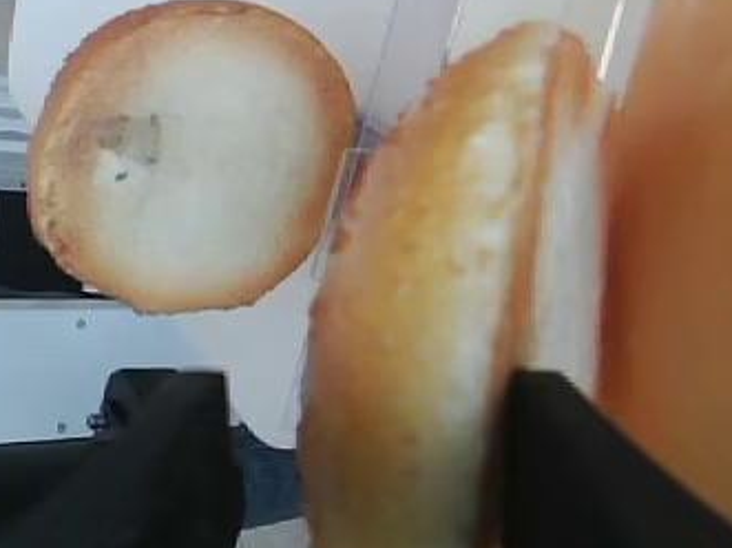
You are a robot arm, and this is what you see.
Query: I want to know how far the spot at pixel (682, 385) is from the camera.
1. 0.04 m 2. 0.08 m 3. 0.17 m 4. 0.02 m
Result: 3.
Query: Not the pixel distance, the real one: how far is the spot at pixel (682, 385) from the spot at pixel (379, 542)?
1. 0.05 m 2. 0.07 m
Result: 2.
Query: Which is more close to camera, the spot at pixel (653, 443) or the spot at pixel (366, 312)?
1. the spot at pixel (653, 443) 2. the spot at pixel (366, 312)
Result: 2.
Query: Work out which of the spot at pixel (379, 542) and the spot at pixel (105, 235) is closer to the camera.
1. the spot at pixel (379, 542) 2. the spot at pixel (105, 235)
Result: 1.
Query: The spot at pixel (671, 303) is how far from the camera?
1. 0.31 m 2. 0.10 m 3. 0.17 m 4. 0.55 m
Result: 3.
Query: How far away from the viewer does the spot at pixel (525, 423) sit?
1. 0.06 m 2. 0.11 m
Result: 2.
Query: Could you tell me how far apart the spot at pixel (653, 443) and the spot at pixel (671, 303) really are?
1. 0.01 m 2. 0.02 m
Result: 2.
